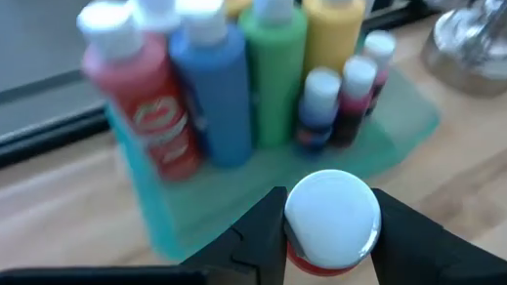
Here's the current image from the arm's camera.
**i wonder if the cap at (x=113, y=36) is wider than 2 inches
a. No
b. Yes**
a.

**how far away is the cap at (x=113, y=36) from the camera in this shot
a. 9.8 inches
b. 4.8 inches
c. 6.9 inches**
c.

